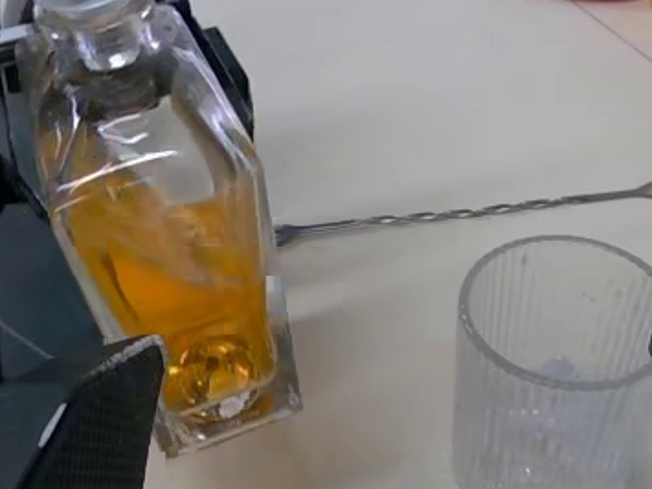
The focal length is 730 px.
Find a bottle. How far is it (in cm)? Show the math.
Position in the image: (151, 177)
Endpoints: (48, 211), (245, 134)
Size in the image = √((245 - 48)² + (211 - 134)²) = 212 px
True size ≈ 5.6 cm
Depth = focal length · true size / size in the image = 730 · 5.6 / 212 = 19.3 cm
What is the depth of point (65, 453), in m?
0.070
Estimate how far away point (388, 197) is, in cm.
41.5
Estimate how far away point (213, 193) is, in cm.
19.1
